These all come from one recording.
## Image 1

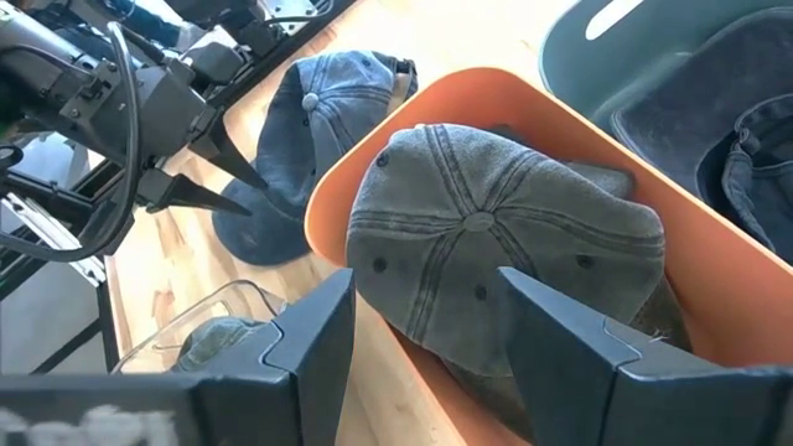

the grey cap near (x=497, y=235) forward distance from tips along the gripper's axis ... 99 mm
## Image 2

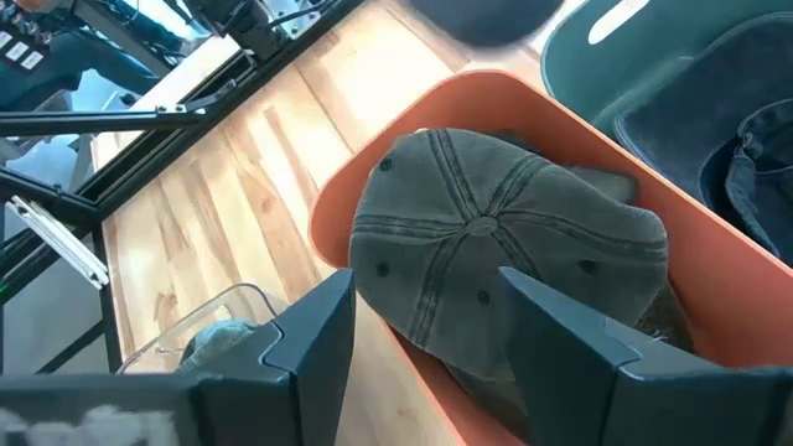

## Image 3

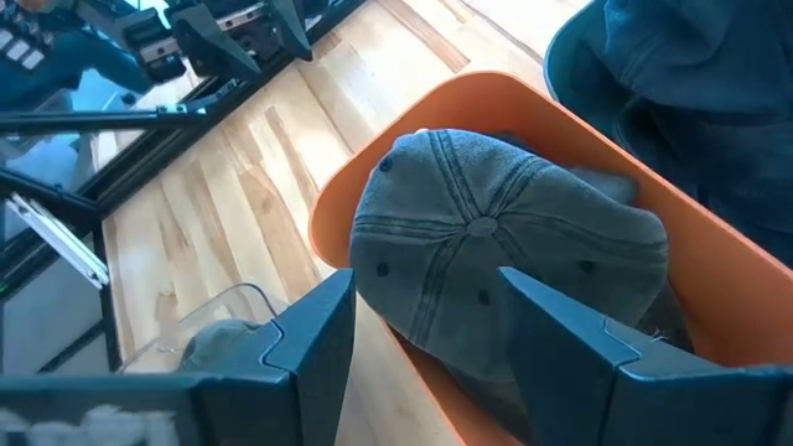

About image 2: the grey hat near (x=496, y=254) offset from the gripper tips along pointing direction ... 110 mm
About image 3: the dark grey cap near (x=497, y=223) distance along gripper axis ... 104 mm
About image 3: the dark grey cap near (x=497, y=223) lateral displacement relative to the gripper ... Right 43 mm
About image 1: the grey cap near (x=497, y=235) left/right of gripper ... Right
